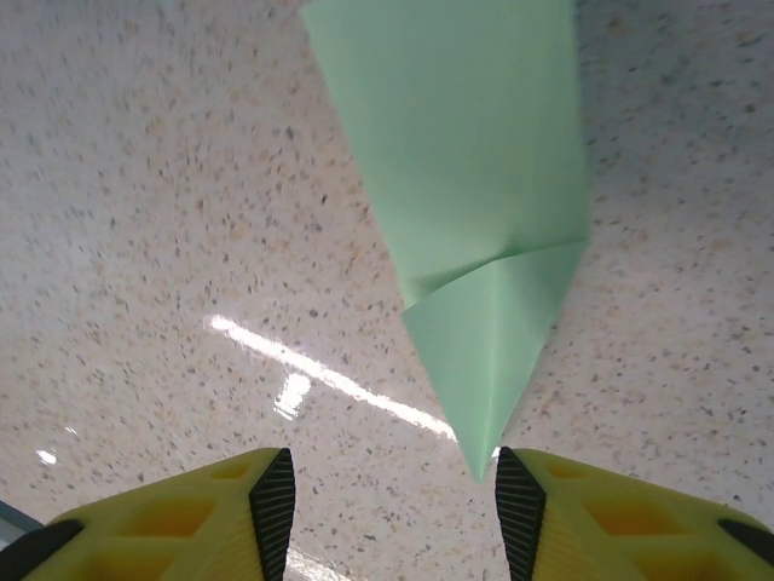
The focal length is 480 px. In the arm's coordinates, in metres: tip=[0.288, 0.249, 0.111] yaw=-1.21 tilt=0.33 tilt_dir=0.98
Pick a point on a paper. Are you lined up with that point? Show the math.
Paper: pixel (455, 96)
Spot straight below the gripper: (443, 333)
Error right in the picture: about 0.004 m
Error up in the picture: about 0.090 m
Picture right, in the arm's axes = (cos(yaw), sin(yaw)) = (cos(-1.21), sin(-1.21)) = (0.353, -0.936)
Picture up, in the arm's axes = (-sin(yaw), cos(yaw)) = (0.936, 0.353)
Move = error right * picture right + error up * picture up = 0.004 * (0.353, -0.936) + 0.090 * (0.936, 0.353) = (0.086, 0.028) m
Goal = tip + move = (0.288, 0.249) + (0.086, 0.028) = (0.374, 0.277) m
Length of the move = sqrt(0.086^2 + 0.028^2) = 0.090 m
Lined up (within 0.02 m)? 0.090 >= 0.02, so no
